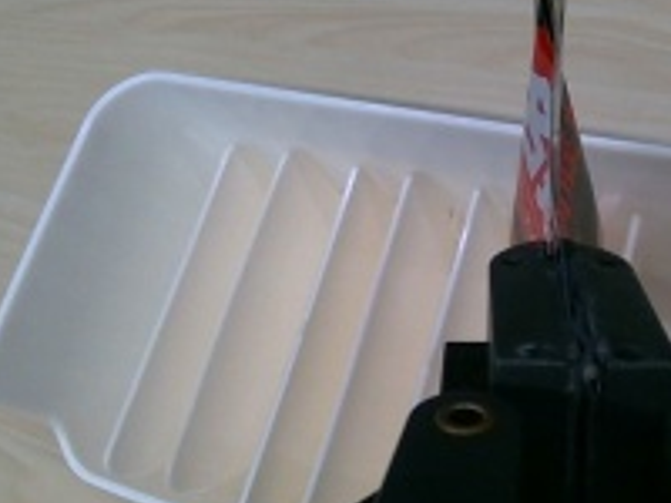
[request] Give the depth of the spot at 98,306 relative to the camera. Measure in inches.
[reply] Close to 11.4 inches.
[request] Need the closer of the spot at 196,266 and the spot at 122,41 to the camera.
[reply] The spot at 196,266 is closest.
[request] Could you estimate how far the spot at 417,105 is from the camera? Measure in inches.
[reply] Looks like 13.3 inches.
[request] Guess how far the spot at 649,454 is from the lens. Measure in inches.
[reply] I'd say 2.8 inches.
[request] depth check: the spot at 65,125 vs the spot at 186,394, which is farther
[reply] My answer is the spot at 65,125.
